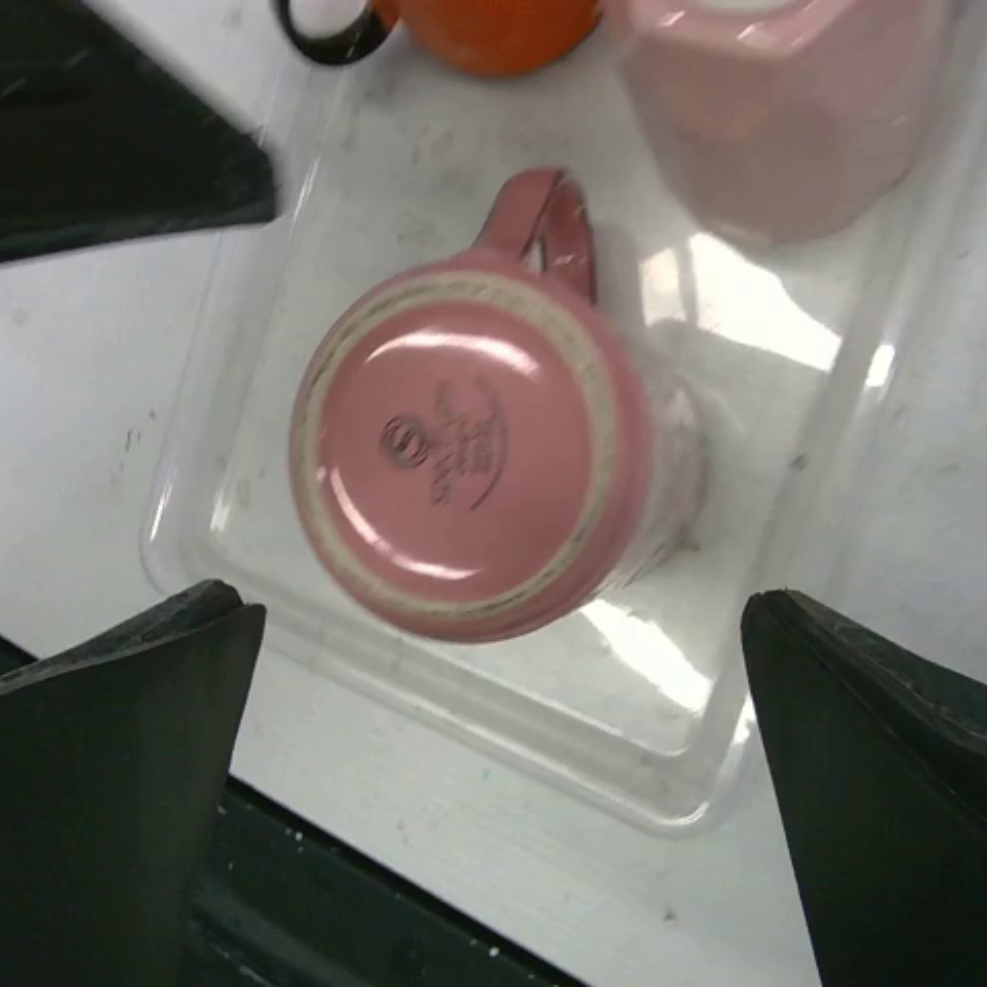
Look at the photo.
Prompt: What forward advance puts the fingertips level with the mug seen at [492, 436]?
Response: About 2.0 inches.

